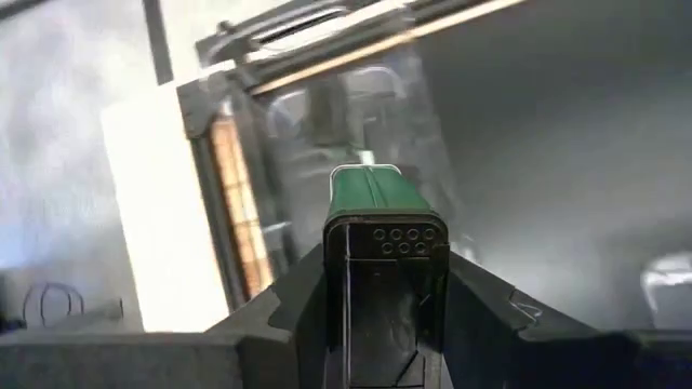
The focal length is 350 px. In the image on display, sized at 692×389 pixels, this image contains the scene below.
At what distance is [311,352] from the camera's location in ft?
0.24

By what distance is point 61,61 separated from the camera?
4.924 feet

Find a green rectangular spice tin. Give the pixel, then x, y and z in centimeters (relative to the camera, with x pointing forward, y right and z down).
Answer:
(374, 200), at (9.4, 0.7, 0.1)

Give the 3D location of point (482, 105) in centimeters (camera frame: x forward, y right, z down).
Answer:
(34.2, 13.1, -9.0)

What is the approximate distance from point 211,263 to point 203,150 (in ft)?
0.41

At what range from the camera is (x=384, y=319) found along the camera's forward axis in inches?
3.37

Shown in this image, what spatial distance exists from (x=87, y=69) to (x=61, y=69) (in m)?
0.14

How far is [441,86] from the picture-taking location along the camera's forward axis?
1.150ft

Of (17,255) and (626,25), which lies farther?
(17,255)

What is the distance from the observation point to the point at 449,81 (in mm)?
349

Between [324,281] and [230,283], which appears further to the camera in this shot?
[230,283]

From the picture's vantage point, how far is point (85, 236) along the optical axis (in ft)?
4.69

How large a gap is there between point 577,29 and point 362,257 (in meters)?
0.37

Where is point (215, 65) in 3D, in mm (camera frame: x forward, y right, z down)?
(377, -144, -143)

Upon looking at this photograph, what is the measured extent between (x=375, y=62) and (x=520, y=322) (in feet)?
1.12

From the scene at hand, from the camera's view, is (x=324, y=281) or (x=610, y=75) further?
(x=610, y=75)

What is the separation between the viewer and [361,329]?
0.281ft

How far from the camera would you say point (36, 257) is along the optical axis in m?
1.47
